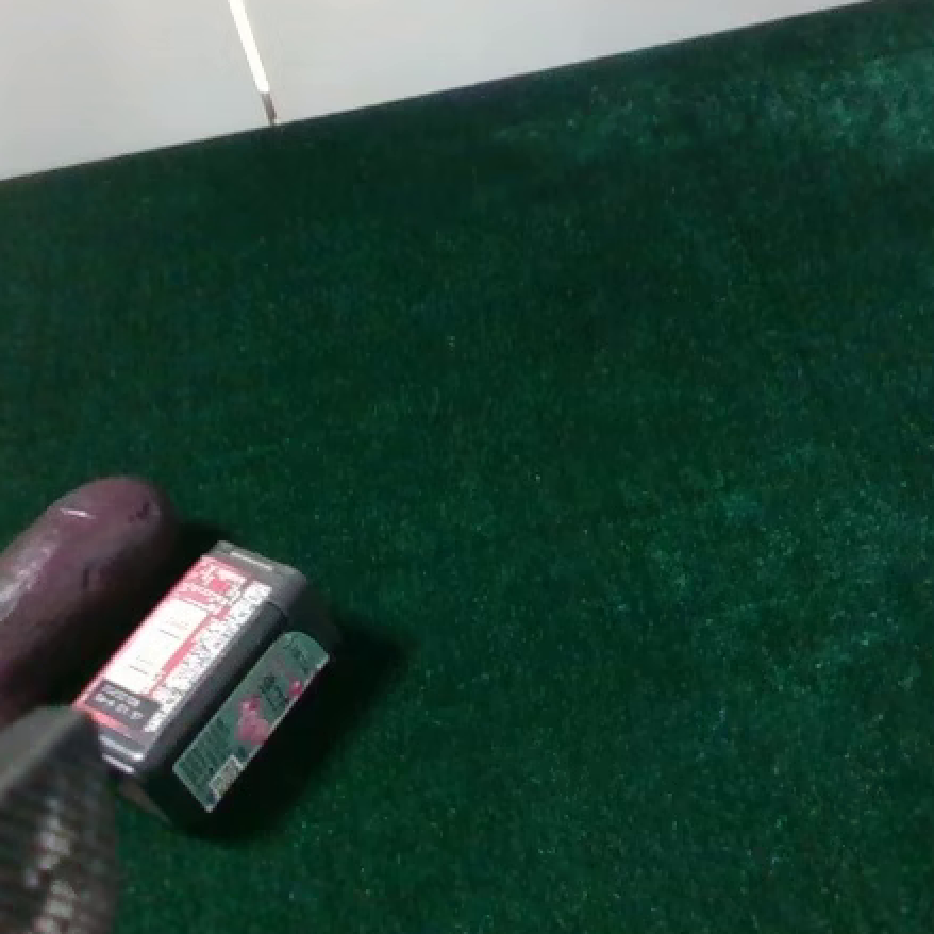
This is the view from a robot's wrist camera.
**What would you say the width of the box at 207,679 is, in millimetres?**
56 millimetres.

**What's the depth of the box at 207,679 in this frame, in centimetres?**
40 centimetres.

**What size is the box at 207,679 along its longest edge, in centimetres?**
8 centimetres.

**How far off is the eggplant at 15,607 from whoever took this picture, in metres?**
0.43 metres.

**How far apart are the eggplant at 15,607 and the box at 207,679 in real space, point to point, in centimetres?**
8 centimetres.

